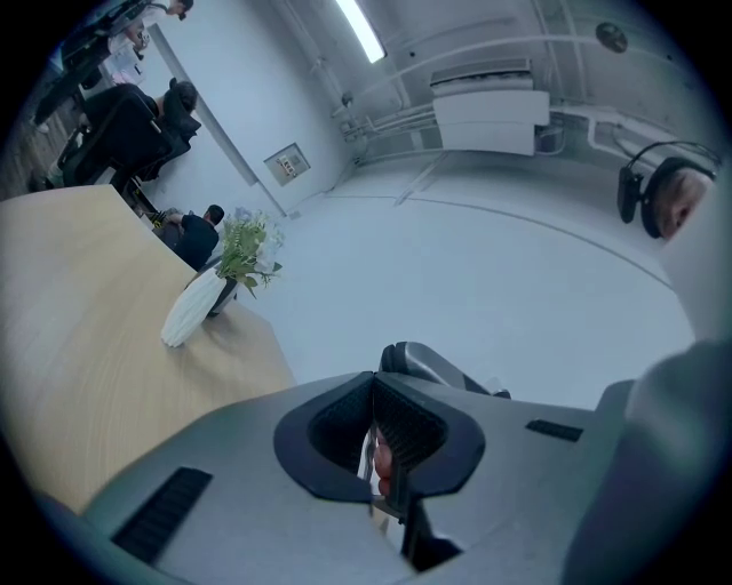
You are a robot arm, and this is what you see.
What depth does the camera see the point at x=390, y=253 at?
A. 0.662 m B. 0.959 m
B. 0.959 m
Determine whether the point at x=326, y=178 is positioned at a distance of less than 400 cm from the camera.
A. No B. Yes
B. Yes
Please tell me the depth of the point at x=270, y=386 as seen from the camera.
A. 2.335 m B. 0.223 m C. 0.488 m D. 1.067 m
C. 0.488 m
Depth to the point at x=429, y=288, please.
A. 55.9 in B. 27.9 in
B. 27.9 in
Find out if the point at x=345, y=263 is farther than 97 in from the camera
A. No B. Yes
A. No
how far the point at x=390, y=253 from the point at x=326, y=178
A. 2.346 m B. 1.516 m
A. 2.346 m
